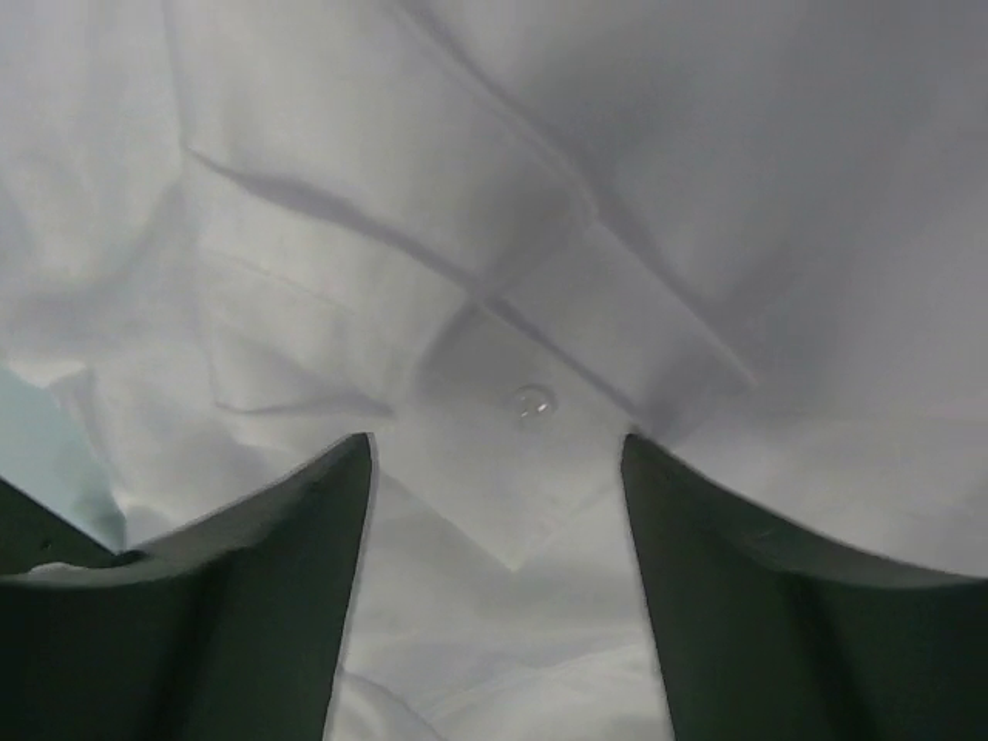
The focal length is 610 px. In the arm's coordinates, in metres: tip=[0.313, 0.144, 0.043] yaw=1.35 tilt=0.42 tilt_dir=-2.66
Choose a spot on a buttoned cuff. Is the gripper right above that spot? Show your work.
Buttoned cuff: at (533, 405)
Going straight down, the gripper lands at: (518, 395)
Gap right in the image ≈ 0.004 m
Gap up in the image ≈ -0.002 m
Image right, in the arm's axes = (cos(yaw), sin(yaw)) = (cos(1.35), sin(1.35)) = (0.219, 0.976)
Image up, in the arm's axes = (-sin(yaw), cos(yaw)) = (-0.976, 0.219)
Move = gap right × image right + gap up × image up = 0.004 × (0.219, 0.976) + (-0.002) × (-0.976, 0.219) = (0.003, 0.003) m
Goal = tip + move = (0.313, 0.144) + (0.003, 0.003) = (0.316, 0.147) m
Length of the move = √(0.003² + 0.003²) = 0.004 m
Lined up (within 0.02 m)? 0.004 < 0.02, so yes
